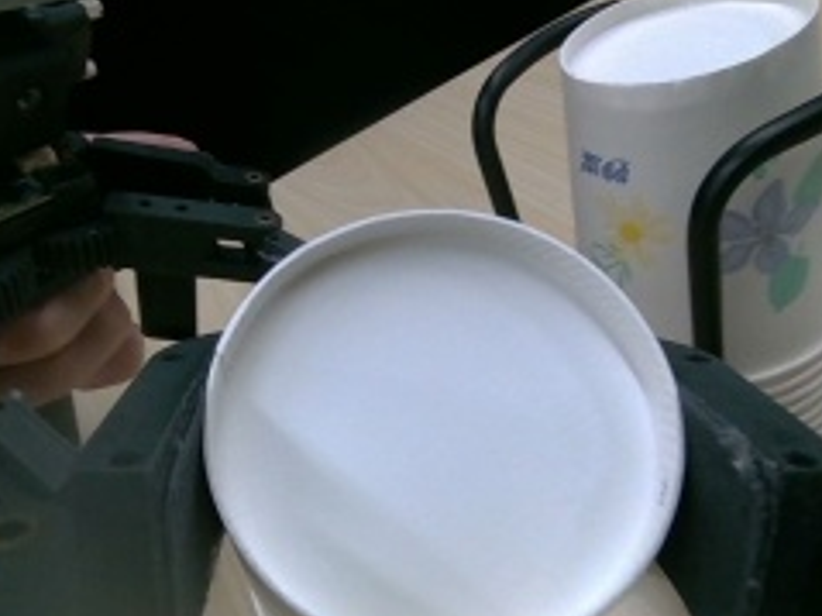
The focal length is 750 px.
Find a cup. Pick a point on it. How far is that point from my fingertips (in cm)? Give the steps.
Where the fingertips would meet: pixel (418, 386), depth: about 11.2 cm
Cup: pixel (445, 442), depth: about 8.3 cm
Forward = object depth - fingertip depth = 8.3 - 11.2 = -2.9 cm
Right of the fingertips: about 0.1 cm
Down from the fingertips: about 0.4 cm
Total distance = sqrt(forward^2 + right^2 + down^2) = sqrt((-2.9)^2 + 0.1^2 + 0.4^2) = 2.9 cm
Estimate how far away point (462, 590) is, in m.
0.077
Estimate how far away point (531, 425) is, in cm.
8.4
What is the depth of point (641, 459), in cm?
8.2
